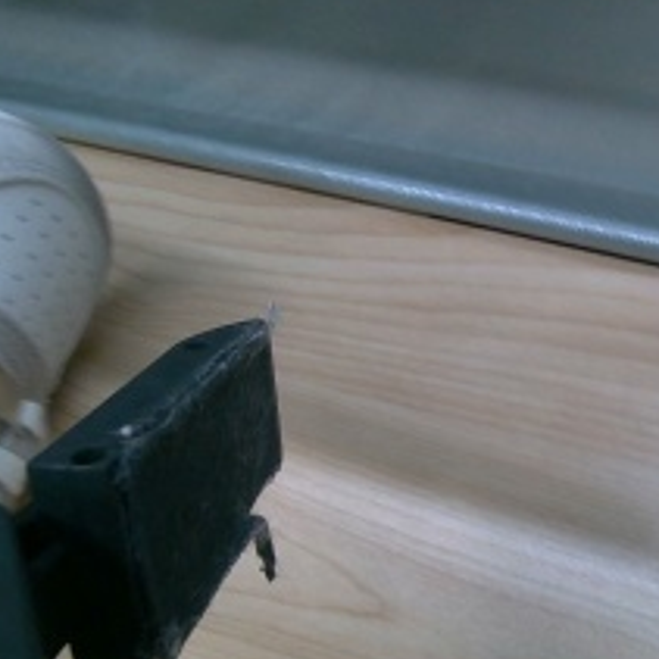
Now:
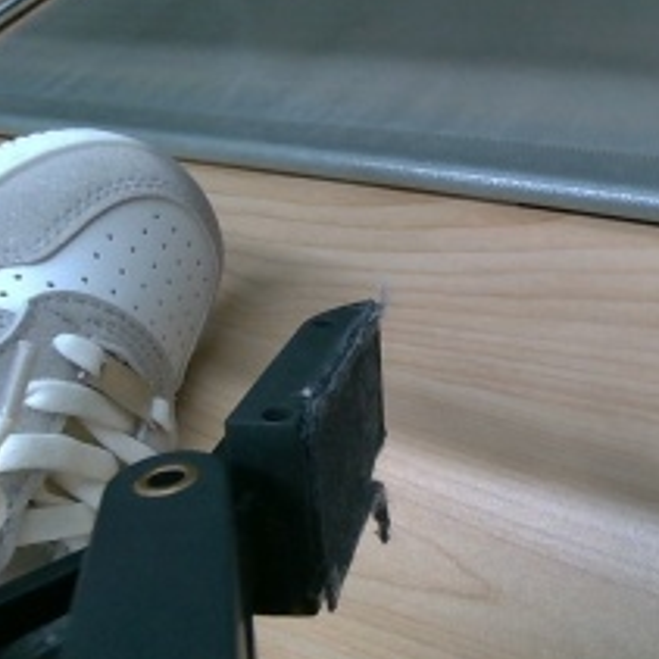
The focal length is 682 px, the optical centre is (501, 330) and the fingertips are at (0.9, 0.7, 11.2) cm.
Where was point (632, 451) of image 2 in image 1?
[533, 468]
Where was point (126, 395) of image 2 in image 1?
out of view
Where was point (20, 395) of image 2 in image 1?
out of view
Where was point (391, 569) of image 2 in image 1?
[283, 587]
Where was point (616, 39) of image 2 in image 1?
[531, 59]
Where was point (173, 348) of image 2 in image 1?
[48, 346]
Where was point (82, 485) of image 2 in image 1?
out of view
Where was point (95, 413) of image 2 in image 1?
out of view
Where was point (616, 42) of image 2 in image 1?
[531, 62]
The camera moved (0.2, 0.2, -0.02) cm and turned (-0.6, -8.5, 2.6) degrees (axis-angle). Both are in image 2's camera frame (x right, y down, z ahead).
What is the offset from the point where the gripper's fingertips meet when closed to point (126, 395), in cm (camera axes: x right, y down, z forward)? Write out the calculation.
In image 1: out of view, so can't triangulate
Estimated depth ≈ 14.8 cm
Right of the camera = (x - centre x) * depth / focal length = (126 - 501) * 14.8 / 682 = -8.1 cm
Down from the camera = (y - centre y) * depth / focal length = (395 - 330) * 14.8 / 682 = 1.4 cm
Offset = (right, down, depth) - fingertips = (-8.1, 1.4, 14.8) - (0.9, 0.7, 11.2) = (-9.0, 0.7, 3.6) cm
Between the fingers? no
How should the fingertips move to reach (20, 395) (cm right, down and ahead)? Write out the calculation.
In image 1: out of view, so can't triangulate
Estimated depth ≈ 12.7 cm
Right of the camera = (x - centre x) * depth / focal length = (20 - 501) * 12.7 / 682 = -9.0 cm
Down from the camera = (y - centre y) * depth / focal length = (395 - 330) * 12.7 / 682 = 1.2 cm
Offset = (right, down, depth) - fingertips = (-9.0, 1.2, 12.7) - (0.9, 0.7, 11.2) = (-9.9, 0.5, 1.5) cm
Between the fingers? no
